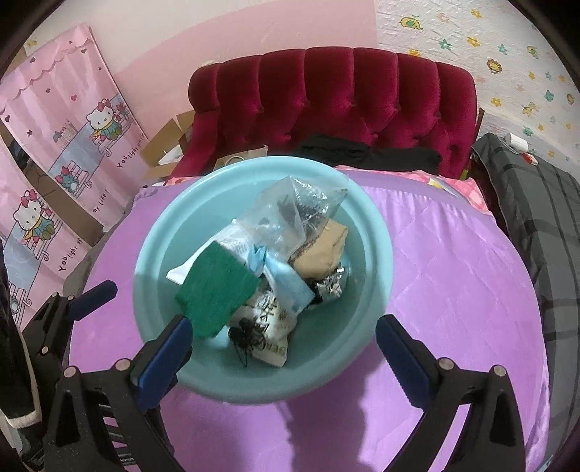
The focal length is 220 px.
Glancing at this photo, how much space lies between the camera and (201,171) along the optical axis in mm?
796

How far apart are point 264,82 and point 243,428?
1.000m

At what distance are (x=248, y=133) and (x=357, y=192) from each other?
82.5 cm

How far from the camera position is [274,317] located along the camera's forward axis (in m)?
0.237

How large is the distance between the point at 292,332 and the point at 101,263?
1.366 ft

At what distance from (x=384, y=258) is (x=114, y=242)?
1.609 ft

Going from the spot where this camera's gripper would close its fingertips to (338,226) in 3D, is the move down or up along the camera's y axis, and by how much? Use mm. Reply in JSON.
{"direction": "up", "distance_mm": 64}

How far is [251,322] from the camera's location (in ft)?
0.751

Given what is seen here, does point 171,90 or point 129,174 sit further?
point 129,174

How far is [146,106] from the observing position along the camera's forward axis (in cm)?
93.9

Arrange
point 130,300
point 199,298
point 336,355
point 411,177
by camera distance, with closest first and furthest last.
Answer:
1. point 336,355
2. point 199,298
3. point 130,300
4. point 411,177

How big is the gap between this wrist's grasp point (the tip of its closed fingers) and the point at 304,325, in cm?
11.8

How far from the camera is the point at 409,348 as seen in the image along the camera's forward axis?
3.05 inches

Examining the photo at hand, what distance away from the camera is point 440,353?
0.627ft

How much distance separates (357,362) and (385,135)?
84.1 cm

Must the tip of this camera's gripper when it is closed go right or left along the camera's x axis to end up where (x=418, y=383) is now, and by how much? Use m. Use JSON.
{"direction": "right", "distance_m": 0.051}

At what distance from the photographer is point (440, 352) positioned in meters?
0.192

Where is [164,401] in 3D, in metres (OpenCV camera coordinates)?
(-0.164, 0.203, 0.219)

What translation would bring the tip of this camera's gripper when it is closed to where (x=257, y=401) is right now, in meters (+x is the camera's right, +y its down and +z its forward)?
(-0.022, 0.073, 0.007)

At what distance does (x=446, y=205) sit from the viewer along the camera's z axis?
0.926ft

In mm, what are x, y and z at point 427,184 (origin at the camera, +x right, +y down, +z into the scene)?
(247, -117, 318)

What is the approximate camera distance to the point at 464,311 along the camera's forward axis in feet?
0.669

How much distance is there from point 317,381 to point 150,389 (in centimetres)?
11.3

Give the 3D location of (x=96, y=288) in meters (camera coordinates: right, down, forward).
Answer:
(-0.170, 0.033, 0.145)

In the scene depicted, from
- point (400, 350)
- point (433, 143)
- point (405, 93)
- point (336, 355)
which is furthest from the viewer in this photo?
point (433, 143)

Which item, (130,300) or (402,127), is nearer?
(130,300)

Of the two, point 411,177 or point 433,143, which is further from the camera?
point 433,143
